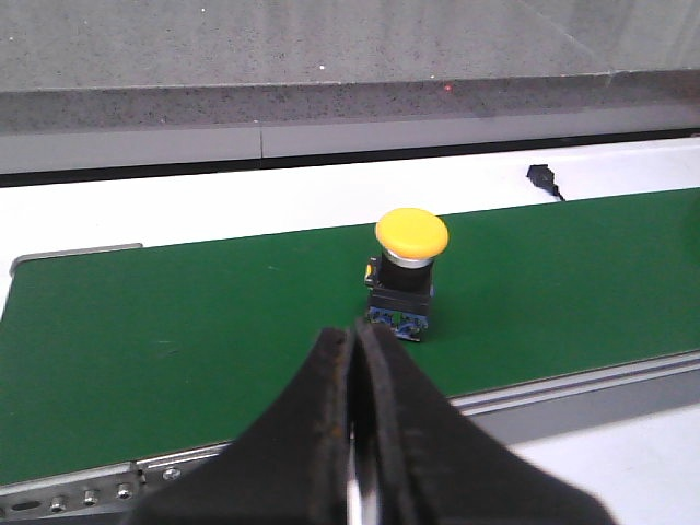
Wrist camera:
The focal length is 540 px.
Work out which of pixel x=579, y=28 and the yellow button near x=412, y=232 is closer to the camera.
=> The yellow button near x=412, y=232, by the look of it.
Identify whichever of pixel x=313, y=366 and pixel x=266, y=385 lies farther from the camera.
=> Pixel x=266, y=385 is further away.
Pixel x=112, y=444 — depth? (Unit: m)
=> 0.264m or so.
Taking pixel x=561, y=371 as the reference, how far behind it is pixel x=595, y=137 in depth? (Unit: m)
=> Close to 0.324m.
If you stretched a string from the yellow button near x=412, y=232 straight to pixel x=561, y=371, how long would it be? (Unit: m)
=> Straight line: 0.124m.
Could you estimate how far pixel x=47, y=374 is from the camera? (Unit: m)
=> Somewhere near 0.290m.
Distance from pixel x=313, y=366 to pixel x=266, y=385? (Unit: m)
=> It's about 0.215m.
